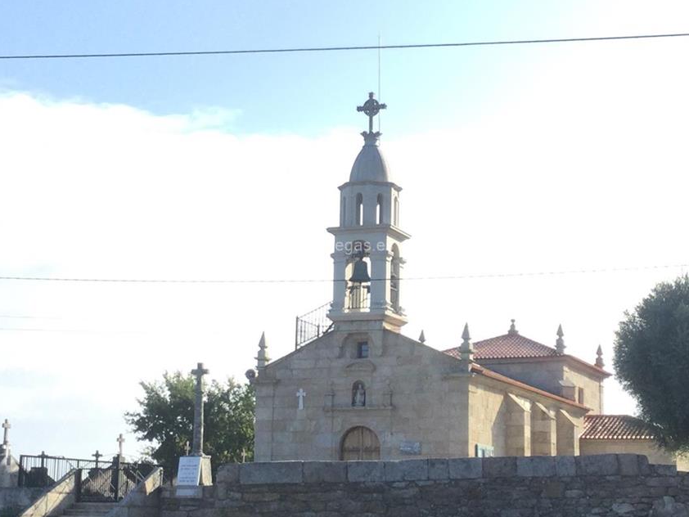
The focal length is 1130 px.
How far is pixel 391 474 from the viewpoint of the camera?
2304 centimetres

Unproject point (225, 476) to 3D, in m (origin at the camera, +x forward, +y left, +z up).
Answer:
(24.09, 2.53, -4.64)

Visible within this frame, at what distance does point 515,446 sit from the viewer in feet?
134

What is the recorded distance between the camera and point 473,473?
2260 centimetres

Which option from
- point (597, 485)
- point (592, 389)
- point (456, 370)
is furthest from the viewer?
point (592, 389)

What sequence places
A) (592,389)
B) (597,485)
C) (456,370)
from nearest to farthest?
(597,485)
(456,370)
(592,389)

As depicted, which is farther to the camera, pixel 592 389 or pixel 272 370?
pixel 592 389

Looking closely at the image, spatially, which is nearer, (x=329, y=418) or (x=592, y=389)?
(x=329, y=418)

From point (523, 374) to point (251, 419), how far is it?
51.2ft

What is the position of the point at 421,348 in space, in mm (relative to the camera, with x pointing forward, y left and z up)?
(39341, -2652, -3137)

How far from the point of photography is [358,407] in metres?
39.6

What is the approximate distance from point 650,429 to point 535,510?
18.9m

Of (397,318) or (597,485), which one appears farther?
(397,318)

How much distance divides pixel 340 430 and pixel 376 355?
2.93 metres

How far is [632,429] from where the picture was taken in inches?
1758

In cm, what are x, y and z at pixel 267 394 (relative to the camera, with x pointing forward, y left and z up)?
(4120, 282, -496)

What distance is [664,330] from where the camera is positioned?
38167 millimetres

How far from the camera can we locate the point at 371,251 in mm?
39273

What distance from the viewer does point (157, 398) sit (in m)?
56.0

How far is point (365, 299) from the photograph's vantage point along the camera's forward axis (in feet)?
132

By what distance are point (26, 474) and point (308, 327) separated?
12551mm

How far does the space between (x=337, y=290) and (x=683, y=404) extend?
12354 millimetres

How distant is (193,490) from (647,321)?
19.8 metres
